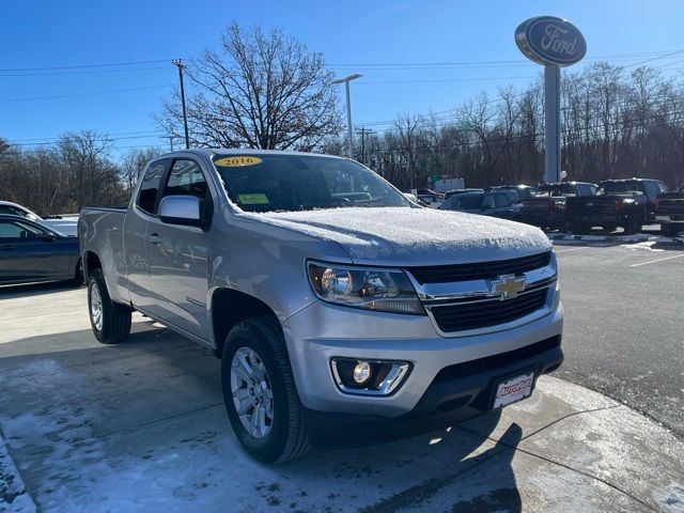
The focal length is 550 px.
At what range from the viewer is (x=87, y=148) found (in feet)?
176

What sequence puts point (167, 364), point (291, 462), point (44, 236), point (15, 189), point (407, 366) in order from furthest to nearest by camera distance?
point (15, 189)
point (44, 236)
point (167, 364)
point (291, 462)
point (407, 366)

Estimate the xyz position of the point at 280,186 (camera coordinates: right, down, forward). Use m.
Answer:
(-0.45, -0.51, 4.03)

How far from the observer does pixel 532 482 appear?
302 cm

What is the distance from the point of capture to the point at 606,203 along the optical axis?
1784 centimetres

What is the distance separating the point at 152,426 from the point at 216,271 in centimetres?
124

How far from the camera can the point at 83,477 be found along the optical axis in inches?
123

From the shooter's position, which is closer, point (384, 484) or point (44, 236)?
point (384, 484)

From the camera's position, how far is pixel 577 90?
5388cm

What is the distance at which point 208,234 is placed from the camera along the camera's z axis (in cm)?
363

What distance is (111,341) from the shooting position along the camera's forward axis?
239 inches

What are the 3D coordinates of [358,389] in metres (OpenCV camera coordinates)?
(0.08, 0.64, 2.67)

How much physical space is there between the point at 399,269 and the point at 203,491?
1.59m

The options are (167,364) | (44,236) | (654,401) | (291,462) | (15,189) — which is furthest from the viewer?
(15,189)

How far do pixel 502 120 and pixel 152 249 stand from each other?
200ft

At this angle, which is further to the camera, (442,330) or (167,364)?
(167,364)

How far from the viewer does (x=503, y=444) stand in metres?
3.47

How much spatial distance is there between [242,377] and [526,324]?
5.51ft

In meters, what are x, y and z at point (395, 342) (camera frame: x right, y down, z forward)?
(0.26, 0.41, 2.63)

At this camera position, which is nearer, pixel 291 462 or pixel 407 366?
pixel 407 366

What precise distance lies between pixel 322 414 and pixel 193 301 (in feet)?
5.22

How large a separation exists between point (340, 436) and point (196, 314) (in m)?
1.67

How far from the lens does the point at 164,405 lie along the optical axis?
4.20 m
